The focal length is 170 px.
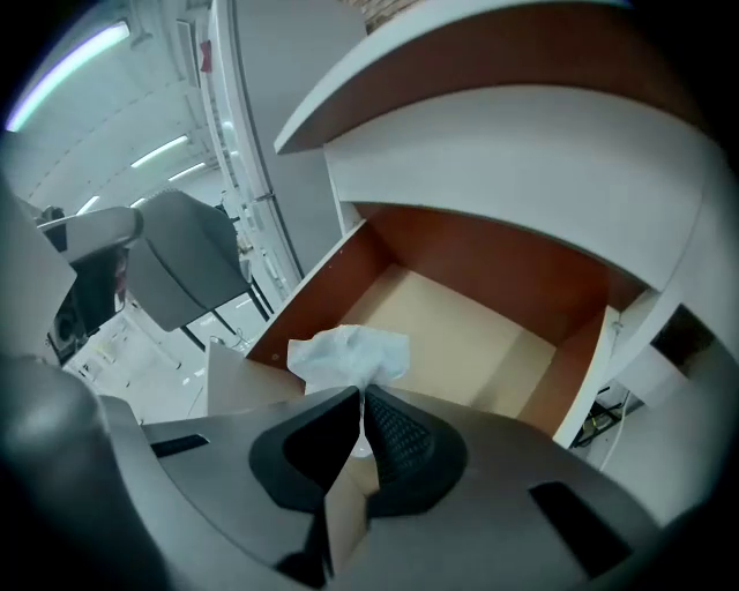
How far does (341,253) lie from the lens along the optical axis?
22.1cm

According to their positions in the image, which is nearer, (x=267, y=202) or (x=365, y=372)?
(x=365, y=372)

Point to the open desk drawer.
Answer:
[463, 335]

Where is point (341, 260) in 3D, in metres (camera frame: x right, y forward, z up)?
(-0.034, 0.225, 0.052)

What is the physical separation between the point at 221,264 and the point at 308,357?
53.9 cm

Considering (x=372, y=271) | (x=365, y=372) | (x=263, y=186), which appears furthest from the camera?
(x=263, y=186)

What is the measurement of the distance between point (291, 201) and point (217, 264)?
301mm

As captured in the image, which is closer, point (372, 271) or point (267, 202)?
point (372, 271)

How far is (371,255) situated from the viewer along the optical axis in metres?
0.251

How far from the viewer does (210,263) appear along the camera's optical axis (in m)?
0.418

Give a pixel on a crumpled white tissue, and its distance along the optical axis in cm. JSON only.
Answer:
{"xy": [348, 354], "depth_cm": 11.5}

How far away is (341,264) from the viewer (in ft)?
0.747

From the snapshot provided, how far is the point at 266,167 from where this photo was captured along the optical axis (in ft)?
1.262

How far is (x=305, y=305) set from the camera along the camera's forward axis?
0.218 meters

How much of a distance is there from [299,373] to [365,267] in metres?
0.175

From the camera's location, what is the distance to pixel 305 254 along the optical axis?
23.41 inches

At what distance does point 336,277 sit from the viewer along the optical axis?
0.231 meters

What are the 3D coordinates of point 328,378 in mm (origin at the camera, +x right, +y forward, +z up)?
(-27, 117, -55)

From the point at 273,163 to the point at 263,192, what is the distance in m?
0.088
